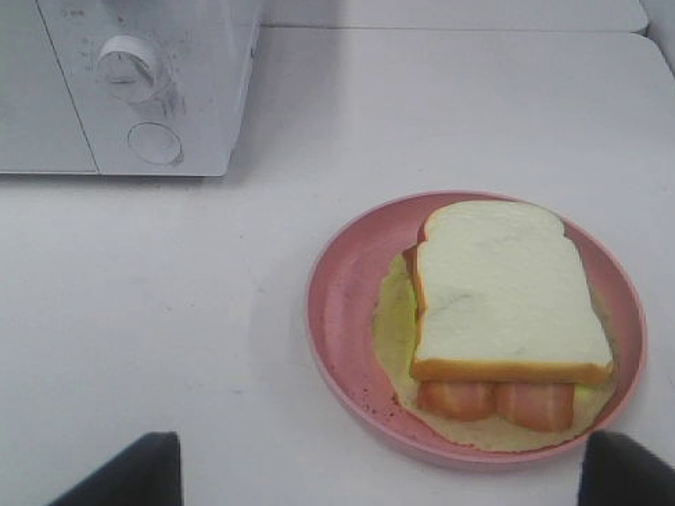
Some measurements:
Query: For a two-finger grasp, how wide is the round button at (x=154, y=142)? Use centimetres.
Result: I'd put it at 3.6 centimetres.
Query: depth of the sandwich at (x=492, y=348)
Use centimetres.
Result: 37.6 centimetres or so.
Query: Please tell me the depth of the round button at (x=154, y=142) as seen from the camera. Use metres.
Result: The round button at (x=154, y=142) sits about 0.488 metres away.
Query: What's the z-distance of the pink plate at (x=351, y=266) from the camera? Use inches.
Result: Estimated at 18.4 inches.
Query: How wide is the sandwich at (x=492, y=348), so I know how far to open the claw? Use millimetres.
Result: 130 millimetres, roughly.
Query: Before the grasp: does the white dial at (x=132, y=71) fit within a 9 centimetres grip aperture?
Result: yes
